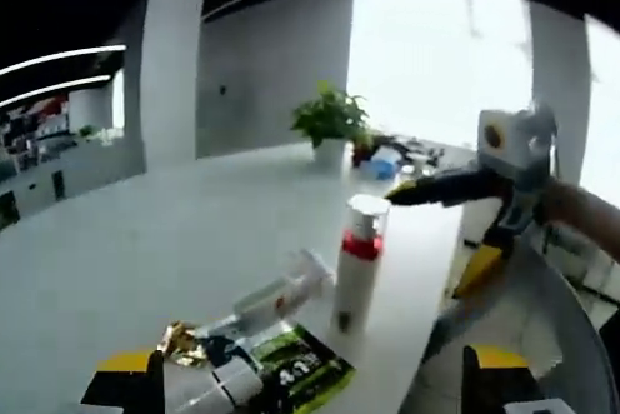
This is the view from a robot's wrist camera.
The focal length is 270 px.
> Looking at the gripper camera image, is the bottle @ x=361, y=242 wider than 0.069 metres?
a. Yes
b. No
b
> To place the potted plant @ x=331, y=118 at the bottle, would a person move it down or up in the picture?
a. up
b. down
b
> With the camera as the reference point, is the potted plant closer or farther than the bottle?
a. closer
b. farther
b
